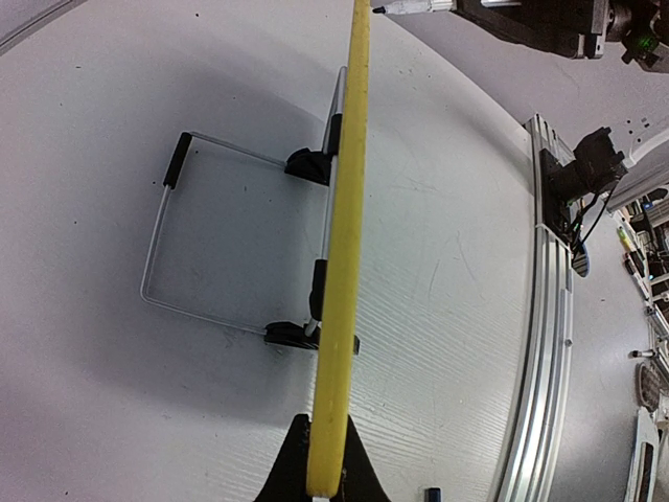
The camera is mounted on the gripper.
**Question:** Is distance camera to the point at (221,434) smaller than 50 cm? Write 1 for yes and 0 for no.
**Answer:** 1

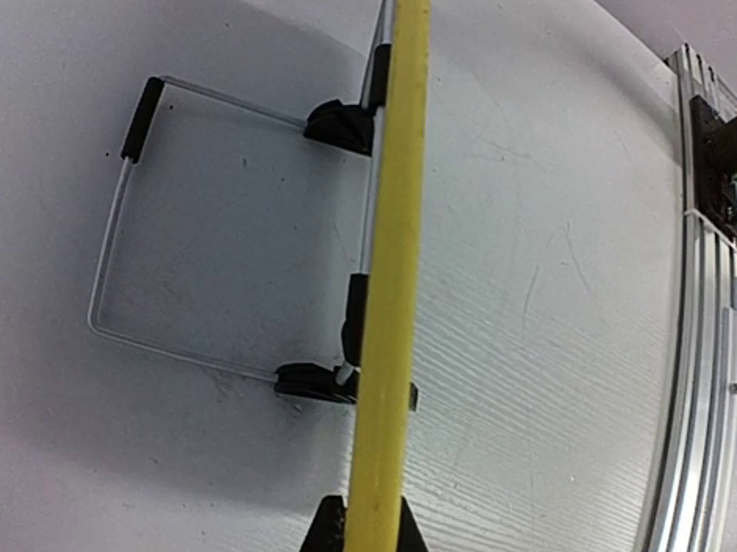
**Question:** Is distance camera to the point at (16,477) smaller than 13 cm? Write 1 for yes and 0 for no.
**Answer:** 0

